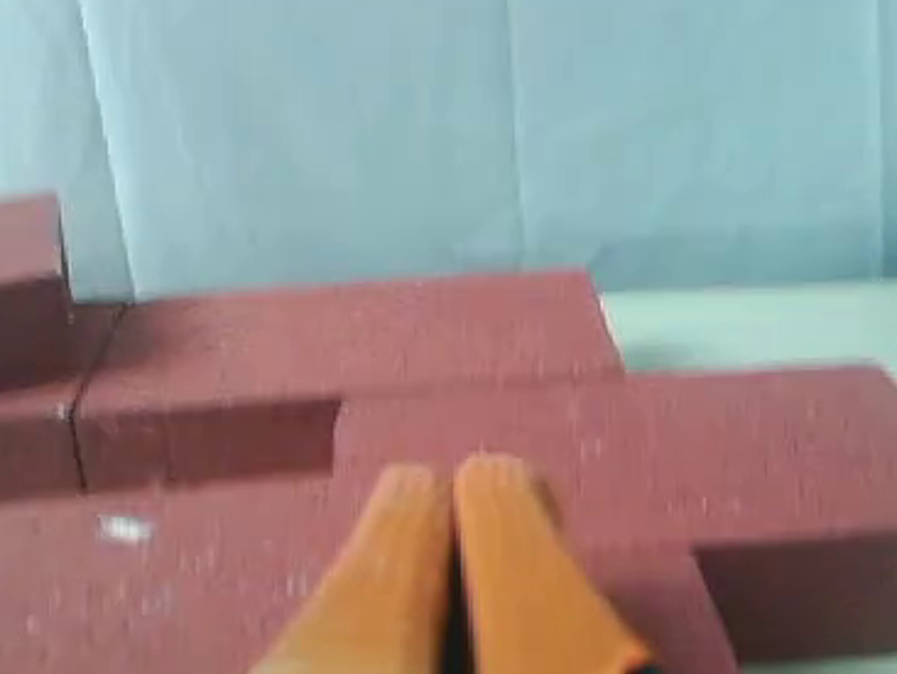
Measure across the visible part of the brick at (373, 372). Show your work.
Real size ~ 23.5 cm
Opposite edges: (83, 399), (615, 350)
Size in the image = sqrt((615 - 83)**2 + (399 - 350)**2) = 534 px
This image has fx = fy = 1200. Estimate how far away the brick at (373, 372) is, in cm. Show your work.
Distance = focal length * real size / size in the image = 1200 * 23.5 / 534 = 52.8 cm
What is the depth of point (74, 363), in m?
0.545
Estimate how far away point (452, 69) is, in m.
0.714
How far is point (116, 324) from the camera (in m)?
0.597
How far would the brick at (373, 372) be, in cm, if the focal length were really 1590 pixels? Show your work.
Distance = focal length * real size / size in the image = 1590 * 23.5 / 534 = 70.0 cm
